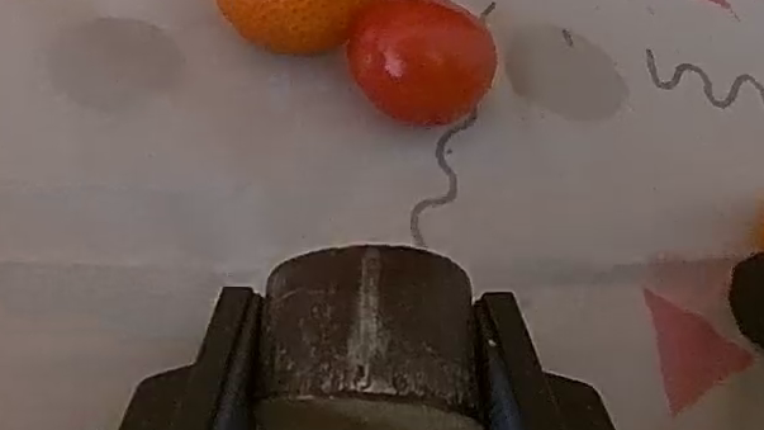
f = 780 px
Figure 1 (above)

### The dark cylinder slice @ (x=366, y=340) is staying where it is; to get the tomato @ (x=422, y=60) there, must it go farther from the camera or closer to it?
closer

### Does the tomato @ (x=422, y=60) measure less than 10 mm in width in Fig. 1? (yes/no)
No.

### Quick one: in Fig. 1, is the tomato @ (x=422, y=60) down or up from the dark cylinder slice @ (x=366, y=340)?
up

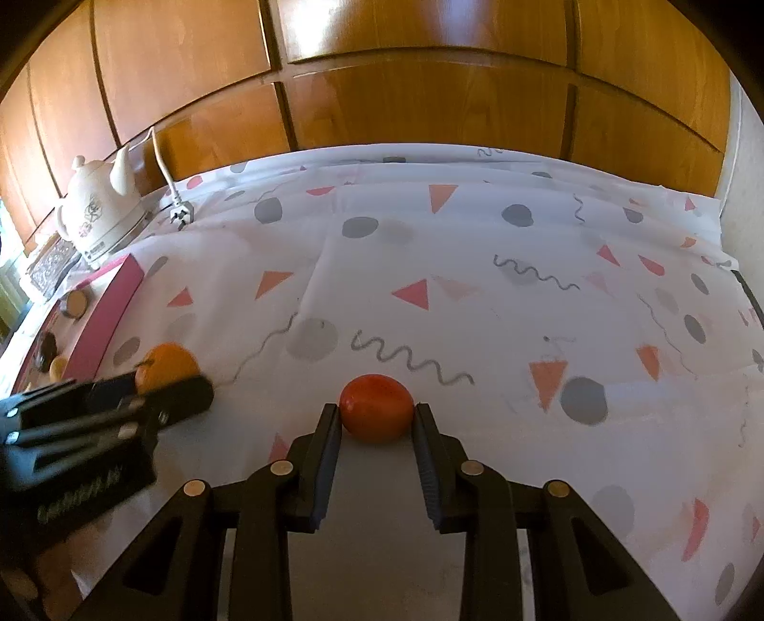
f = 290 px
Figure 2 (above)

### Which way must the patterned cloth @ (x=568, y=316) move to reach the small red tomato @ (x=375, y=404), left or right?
left

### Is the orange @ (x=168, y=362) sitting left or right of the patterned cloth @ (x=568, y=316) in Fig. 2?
left

